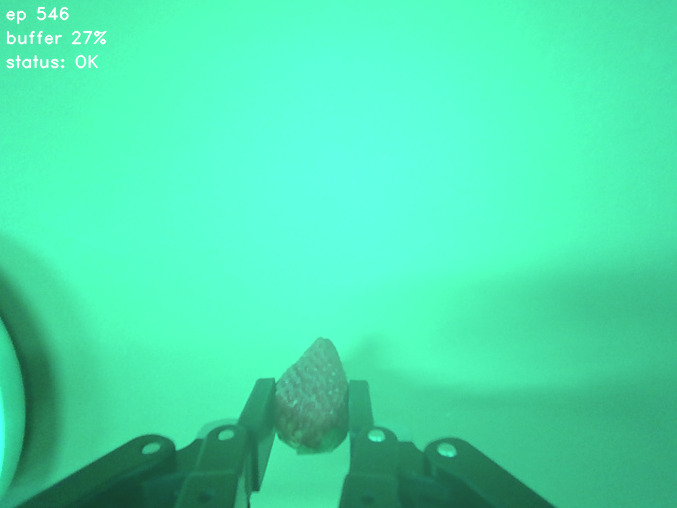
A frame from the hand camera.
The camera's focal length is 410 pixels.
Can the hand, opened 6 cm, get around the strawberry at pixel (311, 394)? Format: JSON {"value": true}
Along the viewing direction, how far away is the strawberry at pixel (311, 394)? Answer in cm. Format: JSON {"value_cm": 13.8}
